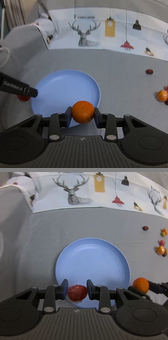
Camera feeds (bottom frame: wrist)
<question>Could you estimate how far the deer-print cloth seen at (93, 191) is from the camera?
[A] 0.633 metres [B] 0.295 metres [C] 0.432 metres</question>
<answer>C</answer>
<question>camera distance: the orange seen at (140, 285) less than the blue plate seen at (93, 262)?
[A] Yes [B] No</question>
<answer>A</answer>
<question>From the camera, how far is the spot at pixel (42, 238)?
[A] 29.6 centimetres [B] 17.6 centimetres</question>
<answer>A</answer>
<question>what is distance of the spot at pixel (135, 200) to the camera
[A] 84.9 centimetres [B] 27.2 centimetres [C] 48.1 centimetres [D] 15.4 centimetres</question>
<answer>C</answer>
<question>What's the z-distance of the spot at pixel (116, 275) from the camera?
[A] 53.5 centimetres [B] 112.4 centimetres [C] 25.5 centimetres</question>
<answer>C</answer>
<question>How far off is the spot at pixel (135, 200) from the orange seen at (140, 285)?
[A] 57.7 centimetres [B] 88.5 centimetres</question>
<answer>A</answer>
